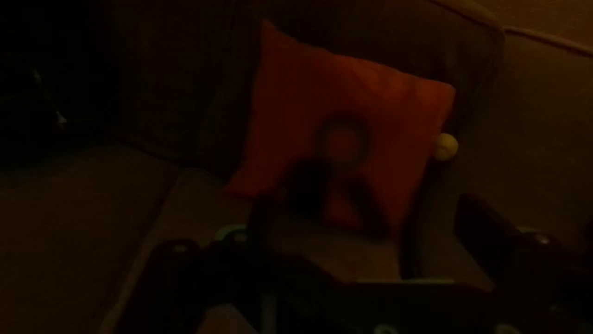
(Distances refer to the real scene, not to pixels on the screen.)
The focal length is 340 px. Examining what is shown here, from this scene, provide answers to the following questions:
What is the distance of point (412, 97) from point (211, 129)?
1.544ft

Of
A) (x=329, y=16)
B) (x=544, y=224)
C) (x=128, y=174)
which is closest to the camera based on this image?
(x=544, y=224)

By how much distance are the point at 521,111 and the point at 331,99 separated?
0.373 metres

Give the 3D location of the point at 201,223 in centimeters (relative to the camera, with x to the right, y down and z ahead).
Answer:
(-21.0, 12.1, 73.6)

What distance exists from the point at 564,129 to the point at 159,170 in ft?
2.784

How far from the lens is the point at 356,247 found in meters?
0.784

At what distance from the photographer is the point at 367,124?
66.7 cm

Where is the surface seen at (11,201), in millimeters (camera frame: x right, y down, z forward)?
(-540, 62, 641)

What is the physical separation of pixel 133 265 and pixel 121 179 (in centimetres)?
19.8

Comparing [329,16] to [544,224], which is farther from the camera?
[329,16]

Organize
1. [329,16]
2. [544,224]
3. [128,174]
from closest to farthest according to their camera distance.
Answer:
[544,224] → [329,16] → [128,174]

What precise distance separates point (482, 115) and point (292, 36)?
1.443ft

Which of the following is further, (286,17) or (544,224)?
(286,17)

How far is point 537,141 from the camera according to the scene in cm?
63.9

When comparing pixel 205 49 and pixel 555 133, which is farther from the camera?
pixel 205 49

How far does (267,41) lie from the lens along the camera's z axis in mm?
659

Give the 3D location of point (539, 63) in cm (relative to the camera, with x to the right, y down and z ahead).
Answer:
(45.8, -19.9, 64.9)

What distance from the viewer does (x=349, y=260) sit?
757 mm

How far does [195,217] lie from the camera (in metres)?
0.747

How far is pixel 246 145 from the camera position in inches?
29.36

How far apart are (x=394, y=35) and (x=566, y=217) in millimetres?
448

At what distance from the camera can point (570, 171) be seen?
0.594 m

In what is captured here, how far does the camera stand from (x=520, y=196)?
0.645m
